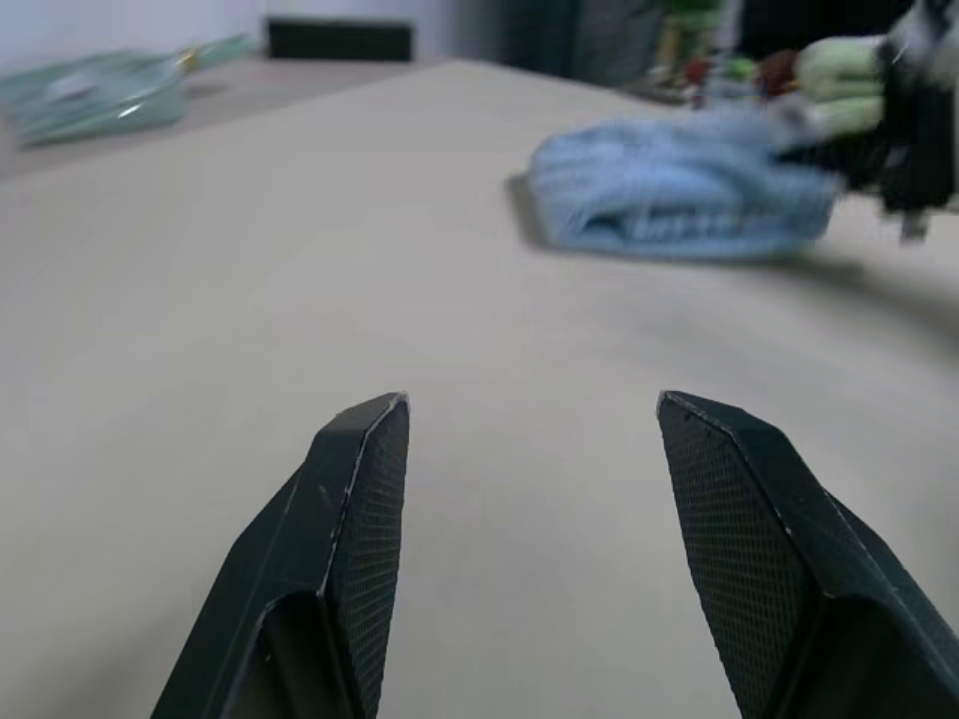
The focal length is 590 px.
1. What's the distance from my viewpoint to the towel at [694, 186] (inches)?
Seen from the camera, the towel at [694, 186] lies at a depth of 13.6 in.
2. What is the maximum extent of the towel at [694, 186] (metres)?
The length of the towel at [694, 186] is about 0.171 m.
